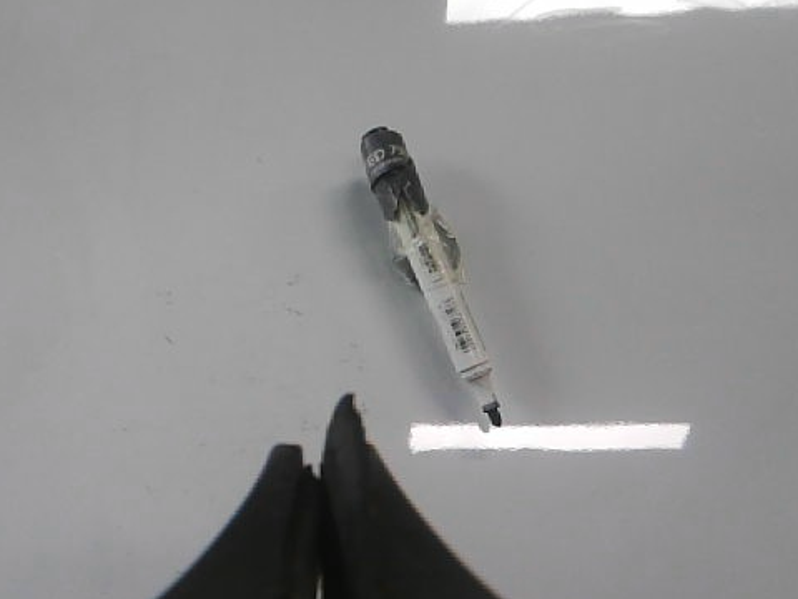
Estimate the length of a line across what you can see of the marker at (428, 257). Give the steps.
Actual size ≈ 11.5 cm
Opposite edges: (364, 135), (491, 377)
Size in pixels = √((491 - 364)² + (377 - 135)²) = 273 px
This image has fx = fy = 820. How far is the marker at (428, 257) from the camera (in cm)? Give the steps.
Depth = focal length · actual size / size in pixels = 820 · 11.5 / 273 = 34.5 cm
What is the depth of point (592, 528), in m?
0.333
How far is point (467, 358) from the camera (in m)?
0.331
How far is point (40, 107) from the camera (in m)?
0.395
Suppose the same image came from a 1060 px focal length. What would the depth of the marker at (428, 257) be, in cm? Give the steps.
Depth = focal length · actual size / size in pixels = 1060 · 11.5 / 273 = 44.7 cm
